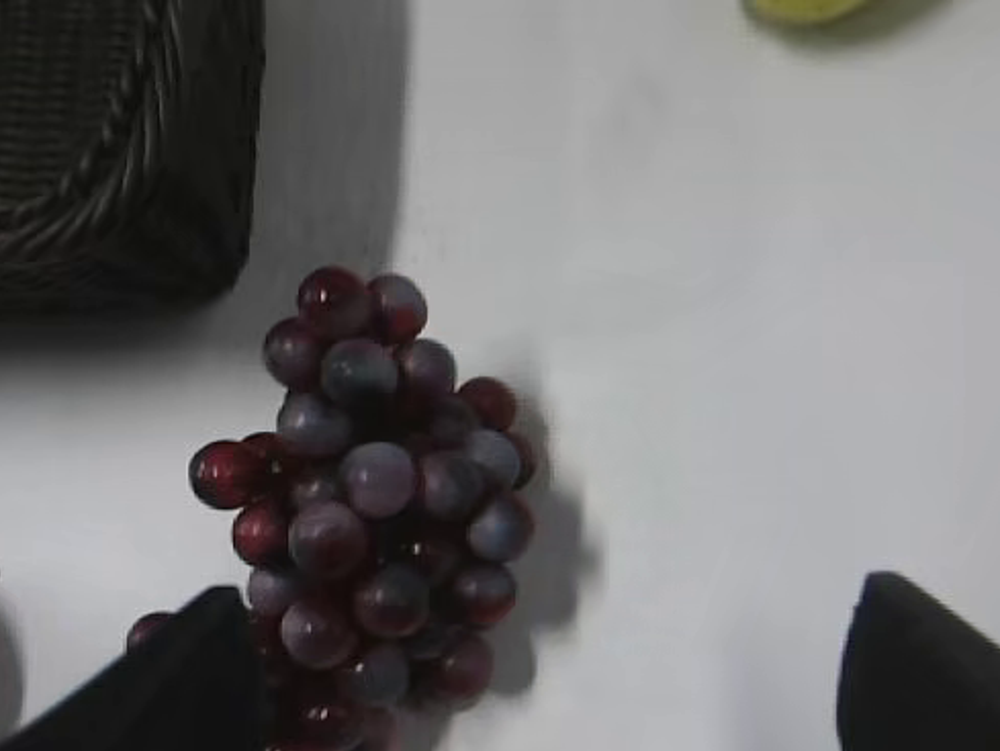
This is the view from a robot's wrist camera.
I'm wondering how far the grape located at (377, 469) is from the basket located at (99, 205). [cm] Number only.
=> 10.1
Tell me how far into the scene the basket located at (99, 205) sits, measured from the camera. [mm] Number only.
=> 258
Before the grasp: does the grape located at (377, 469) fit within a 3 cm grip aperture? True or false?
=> true
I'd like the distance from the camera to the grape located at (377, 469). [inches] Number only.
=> 9.5
